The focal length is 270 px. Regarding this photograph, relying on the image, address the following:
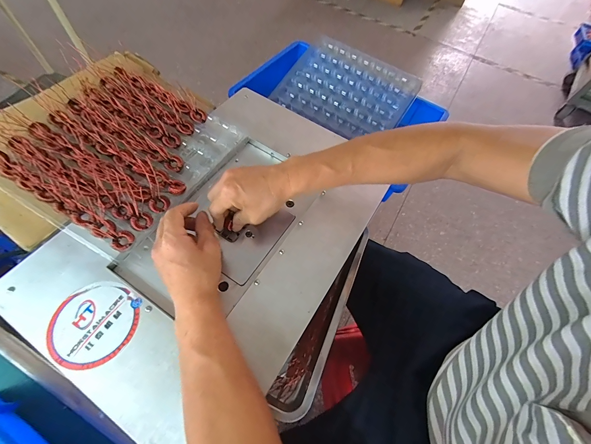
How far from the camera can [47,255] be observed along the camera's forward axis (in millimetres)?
355

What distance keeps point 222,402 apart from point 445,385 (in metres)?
0.27

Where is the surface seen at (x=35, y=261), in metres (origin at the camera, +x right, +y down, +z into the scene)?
(-0.335, 0.050, 0.350)

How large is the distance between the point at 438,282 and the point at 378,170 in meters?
0.31

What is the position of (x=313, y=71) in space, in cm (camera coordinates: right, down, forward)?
(4.3, -36.2, 65.5)

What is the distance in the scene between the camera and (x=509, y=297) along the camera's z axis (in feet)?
3.77

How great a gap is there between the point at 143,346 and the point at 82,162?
28.3cm

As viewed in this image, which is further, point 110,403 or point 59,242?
point 59,242

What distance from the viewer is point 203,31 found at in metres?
1.92

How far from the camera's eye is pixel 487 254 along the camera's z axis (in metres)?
1.23

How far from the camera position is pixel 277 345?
1.077ft

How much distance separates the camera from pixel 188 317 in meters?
0.30

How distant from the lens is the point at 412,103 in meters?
0.63

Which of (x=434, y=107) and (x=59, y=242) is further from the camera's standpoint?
(x=434, y=107)

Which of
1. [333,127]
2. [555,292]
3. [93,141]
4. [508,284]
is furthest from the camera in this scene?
[508,284]

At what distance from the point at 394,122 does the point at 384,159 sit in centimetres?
33.4

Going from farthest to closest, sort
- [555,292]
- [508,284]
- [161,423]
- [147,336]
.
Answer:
[508,284] → [147,336] → [161,423] → [555,292]

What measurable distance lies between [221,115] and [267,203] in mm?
235

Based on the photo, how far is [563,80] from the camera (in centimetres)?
180.5

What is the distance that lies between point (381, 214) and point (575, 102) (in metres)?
1.40

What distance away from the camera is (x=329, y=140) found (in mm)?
501

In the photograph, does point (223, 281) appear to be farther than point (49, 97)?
No

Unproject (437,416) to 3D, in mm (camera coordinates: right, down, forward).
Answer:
(174, 238, 334)
